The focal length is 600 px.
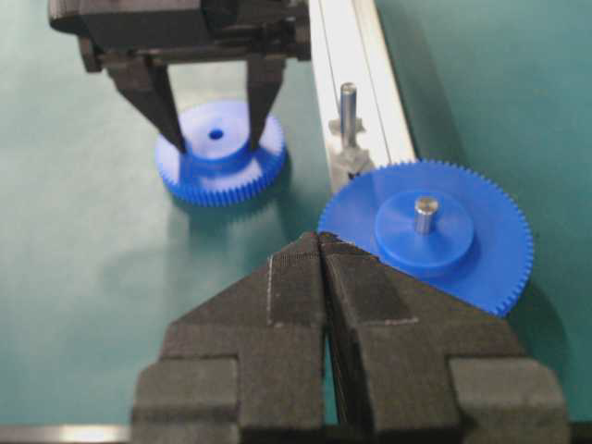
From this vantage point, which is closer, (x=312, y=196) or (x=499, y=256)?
(x=499, y=256)

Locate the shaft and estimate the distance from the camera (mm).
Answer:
(348,113), 408 mm

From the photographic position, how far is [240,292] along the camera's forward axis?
0.11 metres

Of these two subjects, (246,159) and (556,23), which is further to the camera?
(556,23)

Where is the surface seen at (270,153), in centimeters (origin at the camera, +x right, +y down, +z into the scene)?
(-1.6, -5.8, 45.0)

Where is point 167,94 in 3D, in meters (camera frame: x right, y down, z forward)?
(-0.083, -0.090, 0.400)

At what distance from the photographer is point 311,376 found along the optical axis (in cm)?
7.8

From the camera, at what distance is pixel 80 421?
1.170 ft

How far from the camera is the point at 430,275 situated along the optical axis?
0.33 m

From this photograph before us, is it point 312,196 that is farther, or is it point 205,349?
point 312,196

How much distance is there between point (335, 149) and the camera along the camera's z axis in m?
0.46

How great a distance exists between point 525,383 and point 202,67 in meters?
0.51

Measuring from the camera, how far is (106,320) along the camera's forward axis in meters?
0.40

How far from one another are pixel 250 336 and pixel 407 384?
0.91 inches

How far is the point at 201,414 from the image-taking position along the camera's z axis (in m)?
0.07

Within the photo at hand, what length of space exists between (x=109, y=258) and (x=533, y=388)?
0.39m

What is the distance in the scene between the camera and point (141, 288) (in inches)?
16.13

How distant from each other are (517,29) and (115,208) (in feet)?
1.25
